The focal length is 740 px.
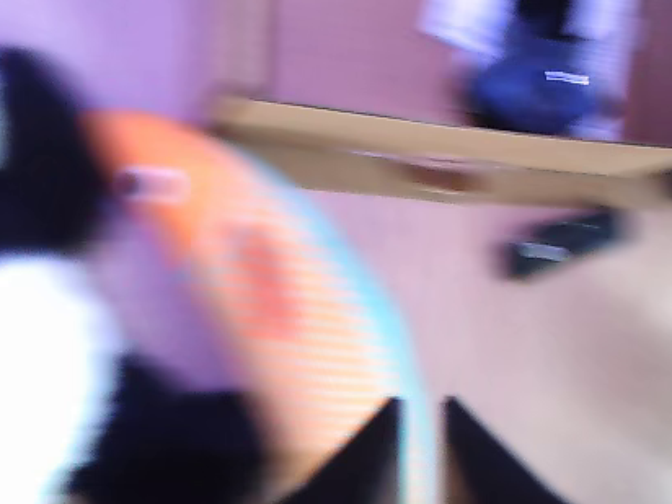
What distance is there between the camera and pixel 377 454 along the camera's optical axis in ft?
0.347

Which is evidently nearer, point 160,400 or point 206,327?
point 160,400

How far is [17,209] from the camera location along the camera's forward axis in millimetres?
223

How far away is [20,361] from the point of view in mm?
206

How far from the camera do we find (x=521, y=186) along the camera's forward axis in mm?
337

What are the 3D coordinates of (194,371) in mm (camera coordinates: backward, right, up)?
(-281, -52, -44)

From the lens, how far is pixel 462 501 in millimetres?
100

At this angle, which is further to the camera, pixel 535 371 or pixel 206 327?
pixel 535 371

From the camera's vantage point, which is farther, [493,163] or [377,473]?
[493,163]

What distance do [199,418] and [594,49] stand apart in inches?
9.96

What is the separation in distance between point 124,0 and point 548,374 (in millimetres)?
239

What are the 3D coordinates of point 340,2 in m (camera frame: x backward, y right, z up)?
(-0.305, 0.002, 0.102)

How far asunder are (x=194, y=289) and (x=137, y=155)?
56 millimetres

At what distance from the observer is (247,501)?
24.0 cm

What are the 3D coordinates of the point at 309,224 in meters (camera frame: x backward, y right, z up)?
(-0.256, -0.009, 0.009)

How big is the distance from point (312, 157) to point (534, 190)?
0.360 ft

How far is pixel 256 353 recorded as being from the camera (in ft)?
0.826

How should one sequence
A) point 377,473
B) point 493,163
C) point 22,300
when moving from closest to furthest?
point 377,473, point 22,300, point 493,163

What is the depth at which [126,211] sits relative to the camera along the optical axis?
0.268 meters

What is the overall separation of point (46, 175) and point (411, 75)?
15.3cm

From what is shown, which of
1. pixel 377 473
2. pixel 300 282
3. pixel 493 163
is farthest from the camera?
pixel 493 163

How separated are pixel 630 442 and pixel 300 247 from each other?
21.8cm

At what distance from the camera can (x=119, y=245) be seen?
27.1cm
